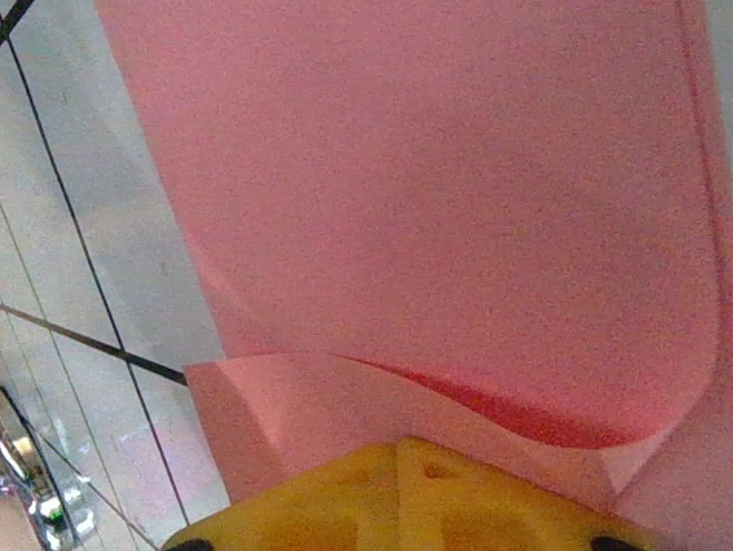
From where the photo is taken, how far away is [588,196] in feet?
0.182

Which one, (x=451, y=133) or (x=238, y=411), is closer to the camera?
(x=451, y=133)

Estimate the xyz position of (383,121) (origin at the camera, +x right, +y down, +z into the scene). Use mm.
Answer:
(2, -18, 72)

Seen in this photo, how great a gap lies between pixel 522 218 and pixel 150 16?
7.8 centimetres

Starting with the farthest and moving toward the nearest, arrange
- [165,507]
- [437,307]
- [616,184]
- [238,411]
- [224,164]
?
[165,507] > [238,411] > [224,164] > [437,307] > [616,184]

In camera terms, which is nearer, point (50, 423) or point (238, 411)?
point (238, 411)

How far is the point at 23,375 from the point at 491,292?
15.42 inches

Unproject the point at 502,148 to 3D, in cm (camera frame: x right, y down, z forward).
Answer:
(1.4, -1.3, 6.1)

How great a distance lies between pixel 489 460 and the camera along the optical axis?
0.262ft

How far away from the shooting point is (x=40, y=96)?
0.542 feet

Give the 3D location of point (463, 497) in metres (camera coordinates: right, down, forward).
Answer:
(0.012, 0.026, 0.073)

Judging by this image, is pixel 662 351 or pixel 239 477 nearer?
pixel 662 351

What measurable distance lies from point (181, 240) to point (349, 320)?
0.176ft

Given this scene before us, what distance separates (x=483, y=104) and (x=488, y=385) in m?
0.034

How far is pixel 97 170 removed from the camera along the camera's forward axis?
0.498ft

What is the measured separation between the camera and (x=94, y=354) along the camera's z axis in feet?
0.728

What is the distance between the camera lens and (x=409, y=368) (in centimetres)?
8.5

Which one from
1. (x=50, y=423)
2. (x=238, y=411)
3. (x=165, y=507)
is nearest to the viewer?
(x=238, y=411)

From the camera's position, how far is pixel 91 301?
20.0 cm

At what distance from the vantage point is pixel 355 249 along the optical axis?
0.084 meters

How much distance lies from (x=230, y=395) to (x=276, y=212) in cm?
4.7

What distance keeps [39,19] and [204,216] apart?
7.6 centimetres

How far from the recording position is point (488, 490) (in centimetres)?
7.5
